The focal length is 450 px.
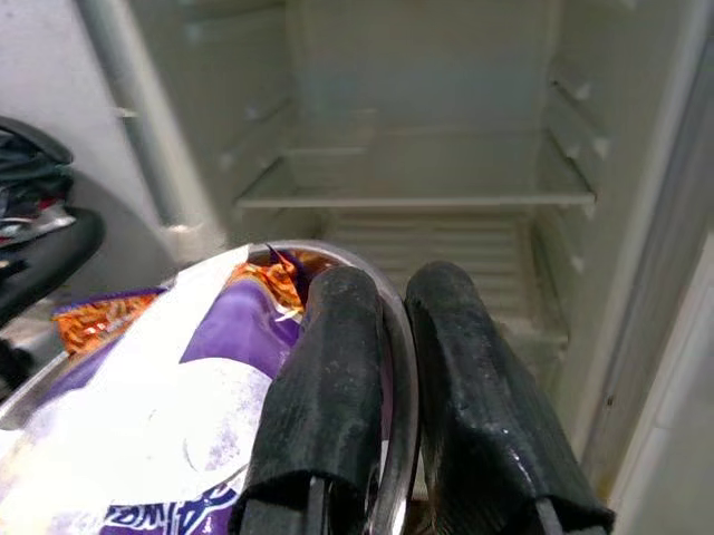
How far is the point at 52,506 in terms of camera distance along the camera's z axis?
9.8 centimetres

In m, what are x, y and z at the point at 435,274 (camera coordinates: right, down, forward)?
(0.016, 0.002, 0.090)

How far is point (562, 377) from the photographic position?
1.541 feet

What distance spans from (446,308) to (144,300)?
10.6 cm

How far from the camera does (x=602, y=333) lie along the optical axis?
1.161ft

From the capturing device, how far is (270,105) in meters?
0.545

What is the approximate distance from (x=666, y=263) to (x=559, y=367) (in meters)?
0.233

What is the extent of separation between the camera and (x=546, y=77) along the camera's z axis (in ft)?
1.881

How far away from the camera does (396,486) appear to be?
2.92 inches

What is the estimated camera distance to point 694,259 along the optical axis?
0.968ft

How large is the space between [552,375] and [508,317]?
0.275ft

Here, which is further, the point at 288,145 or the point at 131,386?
the point at 288,145

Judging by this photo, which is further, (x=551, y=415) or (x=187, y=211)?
(x=187, y=211)

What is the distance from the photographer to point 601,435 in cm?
40.5

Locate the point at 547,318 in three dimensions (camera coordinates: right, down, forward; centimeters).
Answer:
(22.1, 6.4, 51.7)

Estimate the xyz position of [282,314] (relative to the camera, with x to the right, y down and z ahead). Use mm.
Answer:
(-20, 14, 121)

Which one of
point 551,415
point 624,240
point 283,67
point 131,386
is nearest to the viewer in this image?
point 551,415

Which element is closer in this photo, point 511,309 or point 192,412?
point 192,412

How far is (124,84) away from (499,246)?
1.647 feet

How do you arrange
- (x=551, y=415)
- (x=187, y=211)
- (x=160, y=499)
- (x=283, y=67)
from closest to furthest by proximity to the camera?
1. (x=551, y=415)
2. (x=160, y=499)
3. (x=187, y=211)
4. (x=283, y=67)

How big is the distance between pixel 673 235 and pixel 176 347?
0.308 metres

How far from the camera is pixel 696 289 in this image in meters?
0.305

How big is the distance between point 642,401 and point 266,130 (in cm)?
47.0
